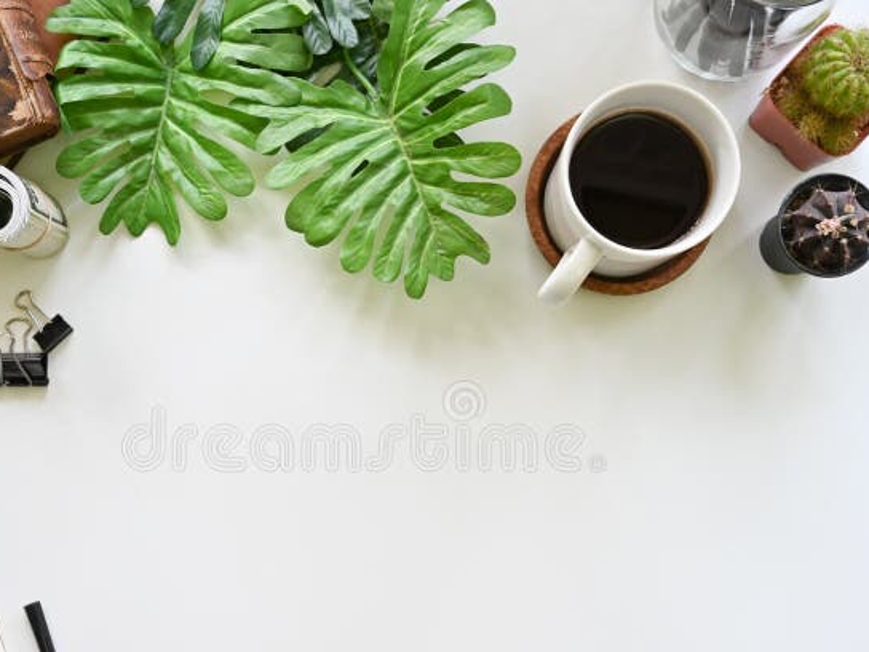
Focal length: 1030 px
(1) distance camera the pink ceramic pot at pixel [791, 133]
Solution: 0.497 m
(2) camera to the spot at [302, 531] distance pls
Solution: 0.526 m
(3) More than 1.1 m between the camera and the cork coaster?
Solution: no
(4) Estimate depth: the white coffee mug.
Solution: 0.440 m
